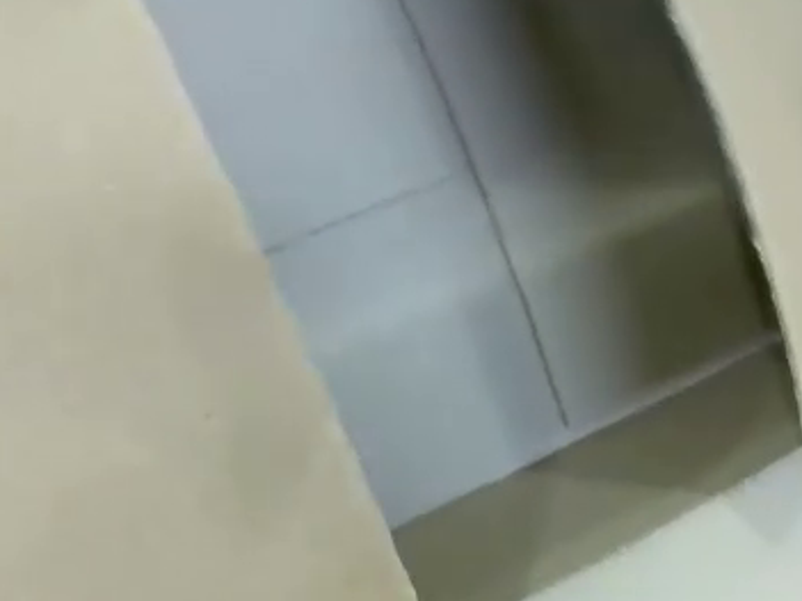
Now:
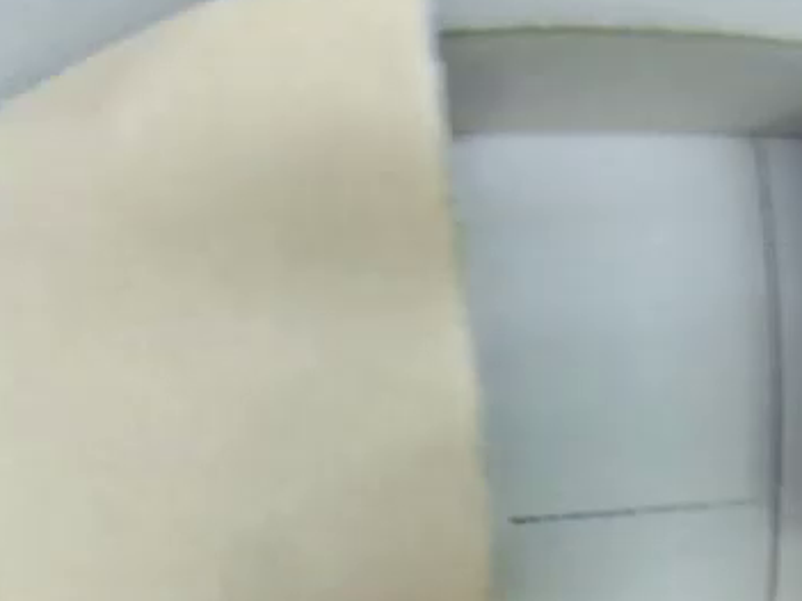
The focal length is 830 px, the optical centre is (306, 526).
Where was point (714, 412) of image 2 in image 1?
[392, 118]
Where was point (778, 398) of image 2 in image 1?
[441, 93]
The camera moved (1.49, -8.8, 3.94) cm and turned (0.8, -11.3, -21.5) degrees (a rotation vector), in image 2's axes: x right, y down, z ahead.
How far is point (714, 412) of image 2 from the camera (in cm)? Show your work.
Match in image 1: (392, 118)
Lens distortion: too large to triangulate
Depth by eye ≈ 25.3 cm
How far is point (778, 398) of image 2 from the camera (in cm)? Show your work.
Match in image 1: (441, 93)
Lens distortion: too large to triangulate
Depth by eye ≈ 24.9 cm
